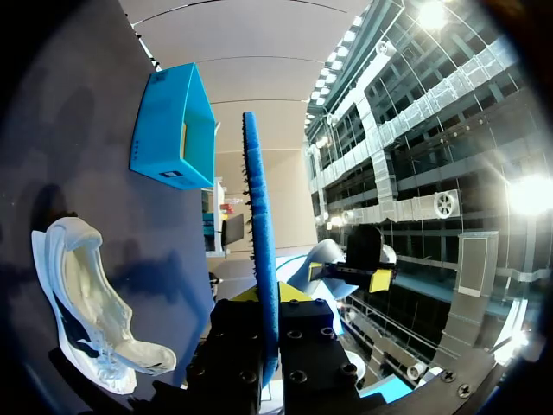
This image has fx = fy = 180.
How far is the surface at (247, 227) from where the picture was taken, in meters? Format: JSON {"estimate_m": 2.368}
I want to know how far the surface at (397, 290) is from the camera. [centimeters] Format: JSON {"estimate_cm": 437.0}
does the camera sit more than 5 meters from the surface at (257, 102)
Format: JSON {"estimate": false}
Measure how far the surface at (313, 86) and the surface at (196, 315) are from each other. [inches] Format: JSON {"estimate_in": 99.0}
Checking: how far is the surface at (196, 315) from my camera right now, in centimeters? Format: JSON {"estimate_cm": 64.6}
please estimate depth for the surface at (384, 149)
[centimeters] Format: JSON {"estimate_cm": 424.8}
